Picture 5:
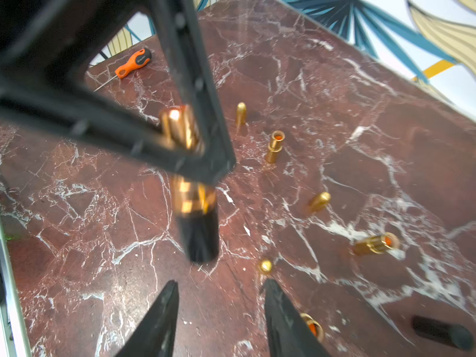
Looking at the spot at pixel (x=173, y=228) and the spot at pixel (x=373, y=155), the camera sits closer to the spot at pixel (x=173, y=228).
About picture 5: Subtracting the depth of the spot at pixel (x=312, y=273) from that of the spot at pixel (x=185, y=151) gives -20.2 cm.
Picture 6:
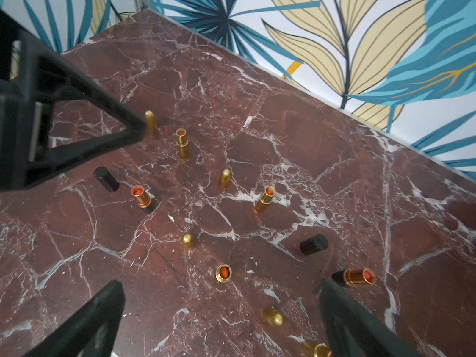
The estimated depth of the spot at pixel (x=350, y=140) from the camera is 45.1 cm.
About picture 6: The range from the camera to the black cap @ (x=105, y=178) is 28.9 cm.
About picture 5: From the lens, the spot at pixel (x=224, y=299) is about 25.5 cm away.
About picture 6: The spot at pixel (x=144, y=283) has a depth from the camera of 27.1 cm.
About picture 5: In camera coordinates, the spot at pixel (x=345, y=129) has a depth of 36.2 cm.
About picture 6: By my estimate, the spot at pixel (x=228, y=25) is 52.5 cm from the camera.
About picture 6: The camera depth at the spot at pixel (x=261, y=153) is 40.2 cm.
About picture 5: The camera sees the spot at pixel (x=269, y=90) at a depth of 39.6 cm.
